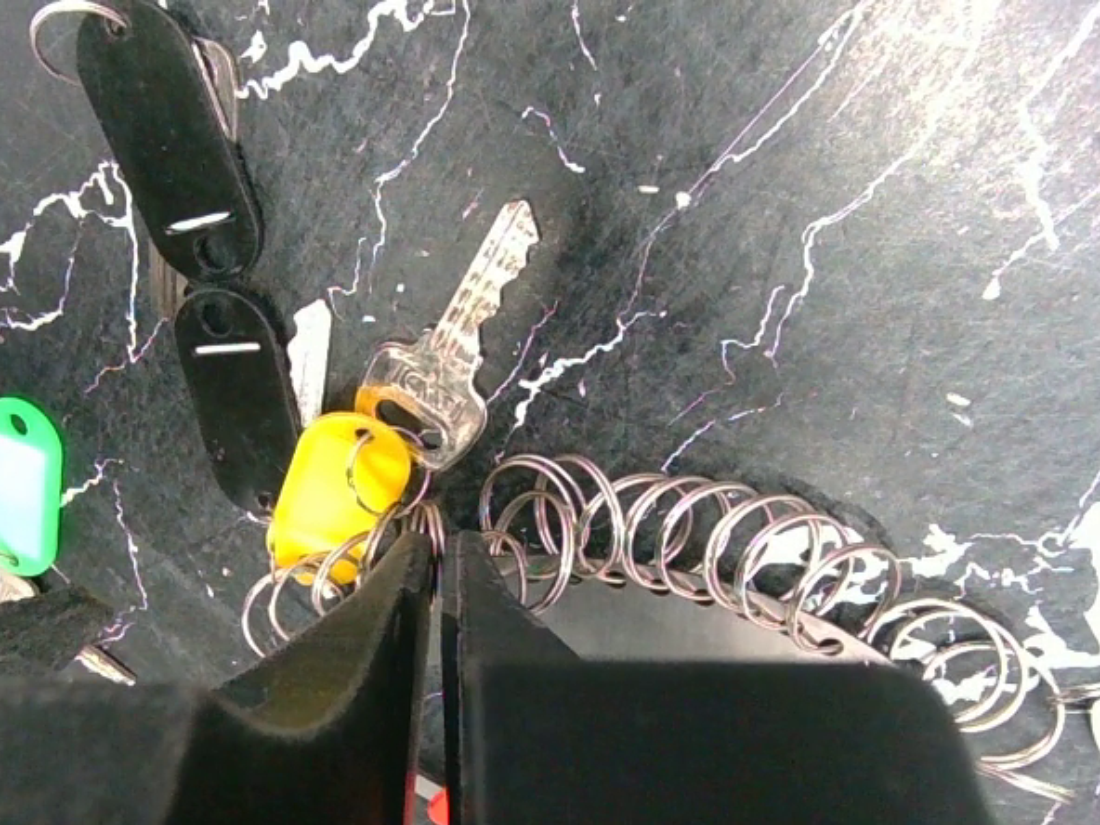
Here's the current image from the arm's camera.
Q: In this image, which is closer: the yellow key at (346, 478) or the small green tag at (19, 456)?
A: yellow key
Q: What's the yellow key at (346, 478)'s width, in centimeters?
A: 2.0
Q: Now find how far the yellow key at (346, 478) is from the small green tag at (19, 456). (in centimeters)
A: 8.7
